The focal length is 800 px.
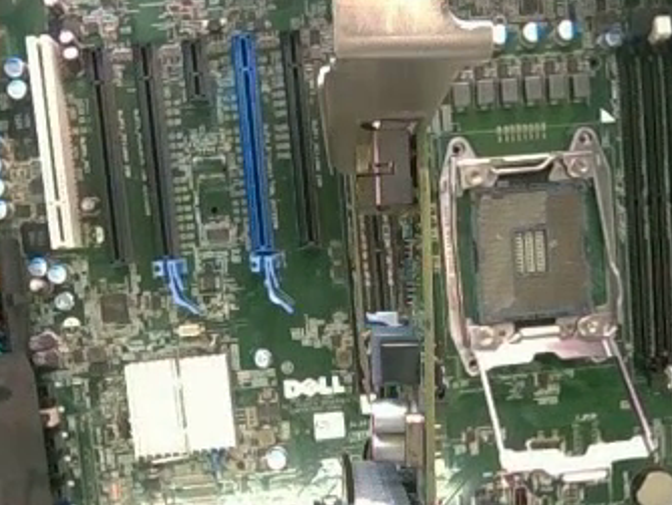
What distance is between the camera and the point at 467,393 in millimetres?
347

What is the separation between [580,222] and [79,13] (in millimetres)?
231

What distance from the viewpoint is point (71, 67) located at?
341mm

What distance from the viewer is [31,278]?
338 mm

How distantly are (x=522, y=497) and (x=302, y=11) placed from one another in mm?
230

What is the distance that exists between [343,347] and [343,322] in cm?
1.1

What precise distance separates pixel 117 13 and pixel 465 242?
176 millimetres

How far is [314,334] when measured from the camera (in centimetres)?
34.6

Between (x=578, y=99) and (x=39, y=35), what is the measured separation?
23.0cm

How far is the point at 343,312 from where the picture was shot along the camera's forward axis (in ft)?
1.137

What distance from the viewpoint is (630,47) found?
348mm

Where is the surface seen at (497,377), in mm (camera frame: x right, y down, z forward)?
(72, 56, 348)

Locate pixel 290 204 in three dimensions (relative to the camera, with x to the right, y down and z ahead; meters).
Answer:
(-0.019, -0.020, 0.345)

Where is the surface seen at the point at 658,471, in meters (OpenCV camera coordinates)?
(0.146, 0.098, 0.344)

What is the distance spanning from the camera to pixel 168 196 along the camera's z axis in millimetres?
345

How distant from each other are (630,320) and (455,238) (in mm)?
87

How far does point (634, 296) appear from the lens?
348mm

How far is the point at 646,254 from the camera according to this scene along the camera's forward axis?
34.9 cm
